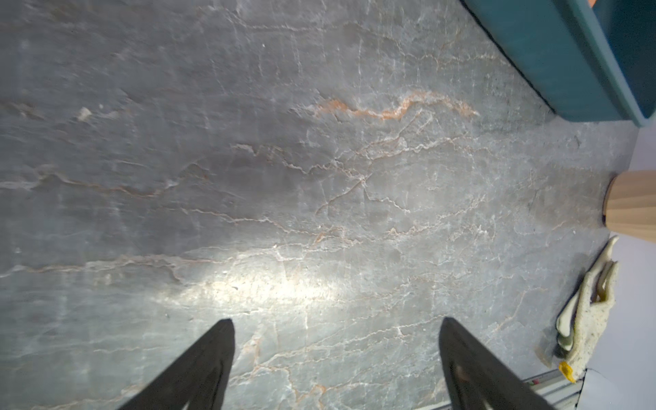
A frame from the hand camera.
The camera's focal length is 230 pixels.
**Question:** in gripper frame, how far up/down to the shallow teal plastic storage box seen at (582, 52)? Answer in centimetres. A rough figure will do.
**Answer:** Up 11 cm.

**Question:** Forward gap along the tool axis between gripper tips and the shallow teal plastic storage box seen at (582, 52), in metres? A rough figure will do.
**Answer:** 0.15 m.

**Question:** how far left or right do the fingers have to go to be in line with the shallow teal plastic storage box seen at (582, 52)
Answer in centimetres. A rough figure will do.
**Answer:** Right 20 cm.

